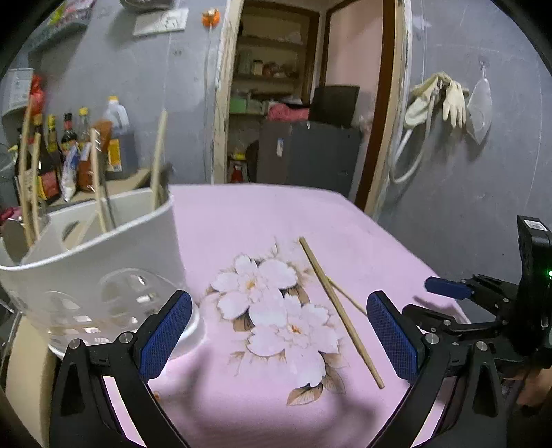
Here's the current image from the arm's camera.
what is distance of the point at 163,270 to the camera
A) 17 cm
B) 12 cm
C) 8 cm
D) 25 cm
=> B
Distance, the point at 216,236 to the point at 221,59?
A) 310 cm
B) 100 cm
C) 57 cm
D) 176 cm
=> C
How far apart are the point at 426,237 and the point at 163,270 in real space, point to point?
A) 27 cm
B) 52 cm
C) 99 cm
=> C
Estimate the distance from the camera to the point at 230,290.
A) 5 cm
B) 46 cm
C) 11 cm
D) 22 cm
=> D
